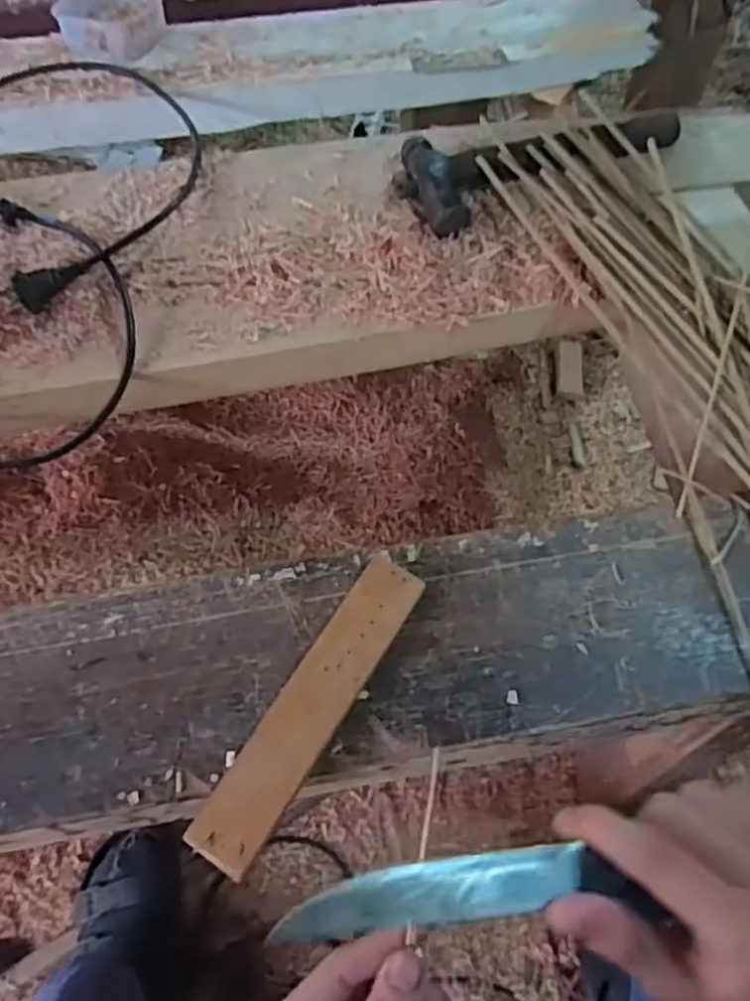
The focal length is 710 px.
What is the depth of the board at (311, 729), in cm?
38.7
